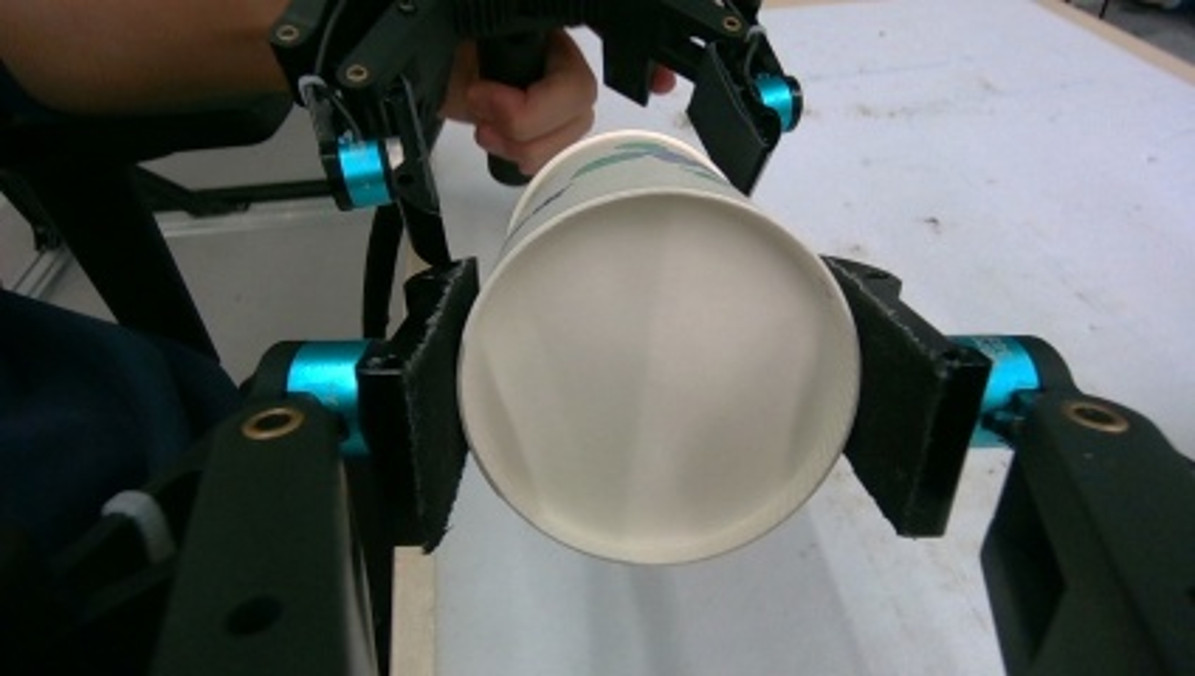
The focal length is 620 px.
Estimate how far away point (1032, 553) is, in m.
0.069
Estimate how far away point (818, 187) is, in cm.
34.3
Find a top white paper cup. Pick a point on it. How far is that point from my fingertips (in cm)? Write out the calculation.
Where the fingertips would meet: pixel (645, 372), depth ≈ 11.2 cm
Top white paper cup: pixel (660, 345), depth ≈ 8.4 cm
Ahead = object depth − fingertip depth = 8.4 − 11.2 = -2.8 cm
Right of the fingertips ≈ 0.0 cm
Down from the fingertips ≈ -0.5 cm
Total distance = √(ahead² + right² + down²) = √((-2.8)² + 0.0² + (-0.5)²) = 2.8 cm
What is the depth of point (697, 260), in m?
0.081
